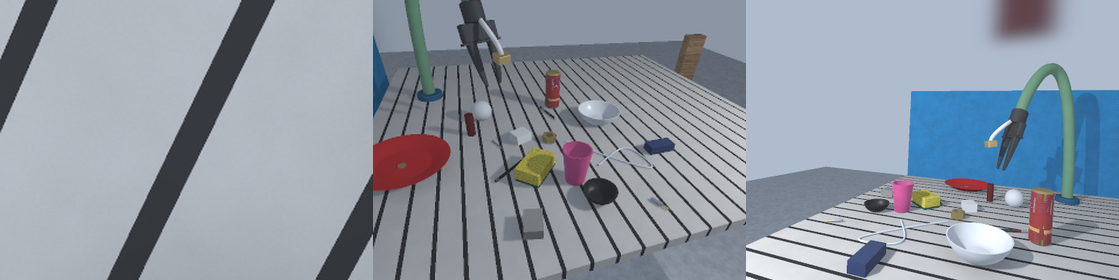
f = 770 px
Query: What's the straight distance from point (318, 151) over to point (348, 255)?
(A) 5 cm (B) 3 cm
Result: B
Query: Estimate the camera's range to point (171, 228).
(A) 23 cm (B) 37 cm
Result: A
Query: how far between point (352, 228) and point (349, 194)
(in centimetres) A rough figure will do.
Result: 1 cm
Query: How far away does point (348, 255) sit from the point where this was shot?
(A) 23 cm (B) 15 cm
Result: A
